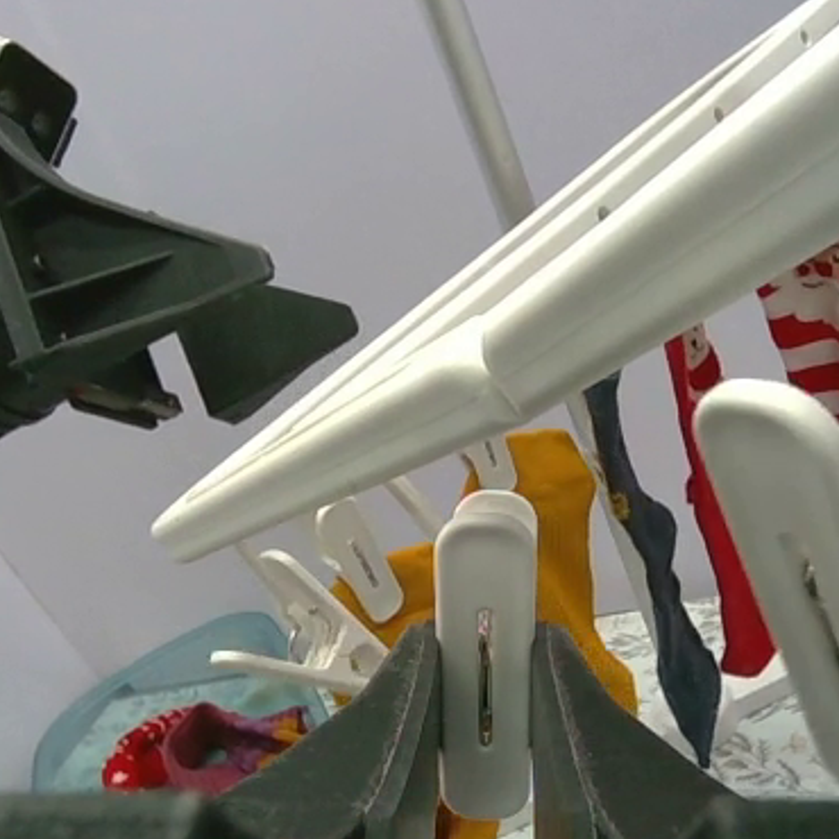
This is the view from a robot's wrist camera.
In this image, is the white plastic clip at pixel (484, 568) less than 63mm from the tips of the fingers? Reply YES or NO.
YES

